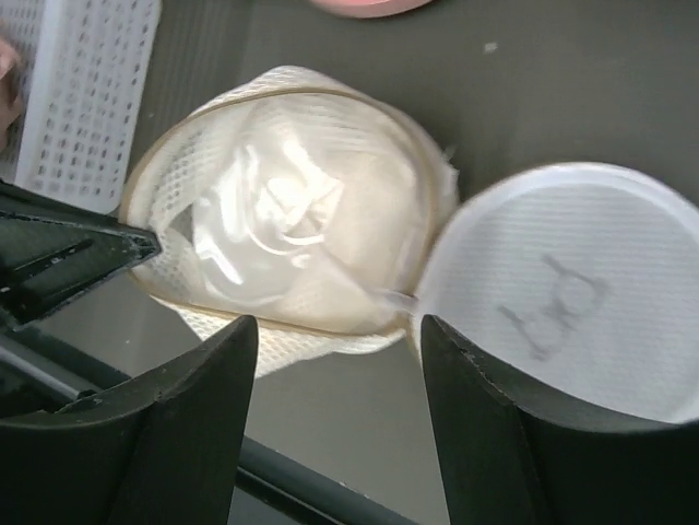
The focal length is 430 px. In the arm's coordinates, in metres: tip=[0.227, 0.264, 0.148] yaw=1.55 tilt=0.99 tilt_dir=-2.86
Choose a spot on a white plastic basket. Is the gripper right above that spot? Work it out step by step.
White plastic basket: pixel (83, 48)
Going straight down, the gripper lands at: (411, 311)
Error right in the picture: about -0.215 m
Error up in the picture: about 0.172 m
Picture right, in the arm's axes = (cos(yaw), sin(yaw)) = (cos(1.55), sin(1.55)) = (0.021, 1.000)
Picture up, in the arm's axes = (-sin(yaw), cos(yaw)) = (-1.000, 0.021)
Move = error right * picture right + error up * picture up = -0.215 * (0.021, 1.000) + 0.172 * (-1.000, 0.021) = (-0.177, -0.211) m
Goal = tip + move = (0.227, 0.264) + (-0.177, -0.211) = (0.050, 0.053) m
Distance to move = sqrt((-0.177)^2 + (-0.211)^2) = 0.275 m
Lined up (within 0.02 m)? 0.275 >= 0.02, so no
